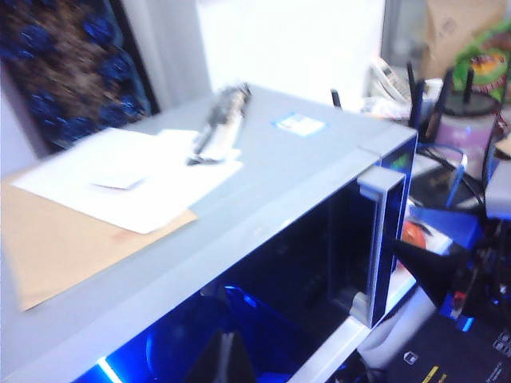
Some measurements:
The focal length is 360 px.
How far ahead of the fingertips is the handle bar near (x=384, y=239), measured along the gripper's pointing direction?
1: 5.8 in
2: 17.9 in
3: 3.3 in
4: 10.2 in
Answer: 4: 10.2 in
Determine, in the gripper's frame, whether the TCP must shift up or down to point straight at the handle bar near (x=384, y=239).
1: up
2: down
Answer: 2: down
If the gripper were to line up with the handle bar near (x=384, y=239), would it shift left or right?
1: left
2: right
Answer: 2: right
